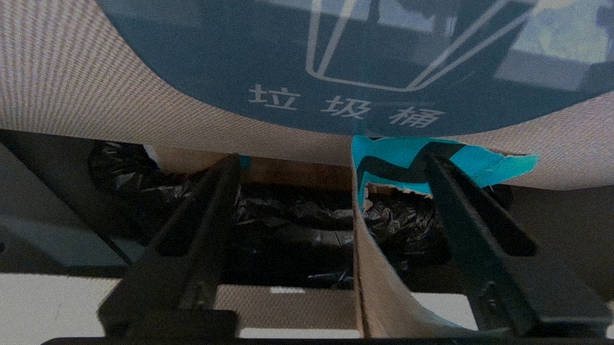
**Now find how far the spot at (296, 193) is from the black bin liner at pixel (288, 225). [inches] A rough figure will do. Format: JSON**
{"answer_in": 1}

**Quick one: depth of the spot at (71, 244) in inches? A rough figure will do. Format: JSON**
{"answer_in": 14}

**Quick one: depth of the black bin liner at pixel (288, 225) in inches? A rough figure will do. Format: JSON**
{"answer_in": 9}

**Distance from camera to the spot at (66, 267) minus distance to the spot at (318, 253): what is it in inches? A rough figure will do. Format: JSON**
{"answer_in": 4}

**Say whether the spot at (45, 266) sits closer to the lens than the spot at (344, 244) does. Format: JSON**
{"answer": false}

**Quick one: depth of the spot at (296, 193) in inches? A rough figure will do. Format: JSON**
{"answer_in": 9}

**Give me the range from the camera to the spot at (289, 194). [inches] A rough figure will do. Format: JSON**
{"answer_in": 9}

